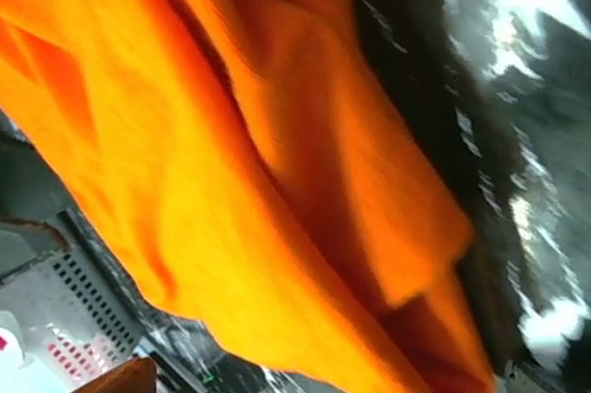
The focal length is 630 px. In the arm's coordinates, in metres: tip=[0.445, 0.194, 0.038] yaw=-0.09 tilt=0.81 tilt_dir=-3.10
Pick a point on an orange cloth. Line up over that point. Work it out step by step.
Orange cloth: at (166, 43)
Going straight down, the gripper lands at: (342, 359)
Error right in the picture ≈ -0.041 m
Error up in the picture ≈ 0.068 m
Picture right, in the arm's axes = (cos(yaw), sin(yaw)) = (cos(-0.09), sin(-0.09)) = (0.996, -0.090)
Picture up, in the arm's axes = (-sin(yaw), cos(yaw)) = (0.090, 0.996)
Move = error right * picture right + error up * picture up = -0.041 * (0.996, -0.090) + 0.068 * (0.090, 0.996) = (-0.035, 0.071) m
Target = tip + move = (0.445, 0.194) + (-0.035, 0.071) = (0.410, 0.265) m
Length of the move = sqrt((-0.035)^2 + 0.071^2) = 0.079 m
Lined up already (within 0.02 m)? 0.079 >= 0.02, so no
